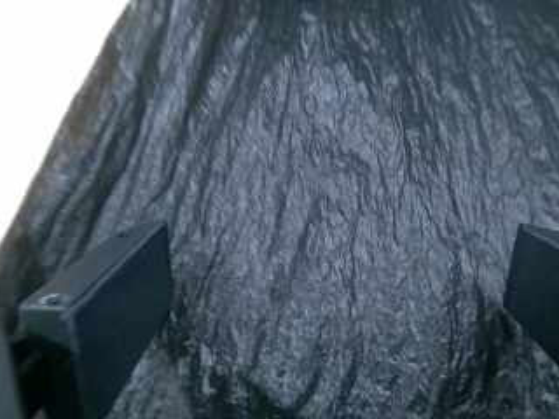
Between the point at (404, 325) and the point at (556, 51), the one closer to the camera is the point at (404, 325).
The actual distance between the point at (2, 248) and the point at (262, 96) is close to 9.2 centimetres.
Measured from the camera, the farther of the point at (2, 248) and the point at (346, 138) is the point at (346, 138).
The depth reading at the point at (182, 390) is 10.7 centimetres.
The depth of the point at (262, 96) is 13.9 centimetres.
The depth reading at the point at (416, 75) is 13.7 centimetres.
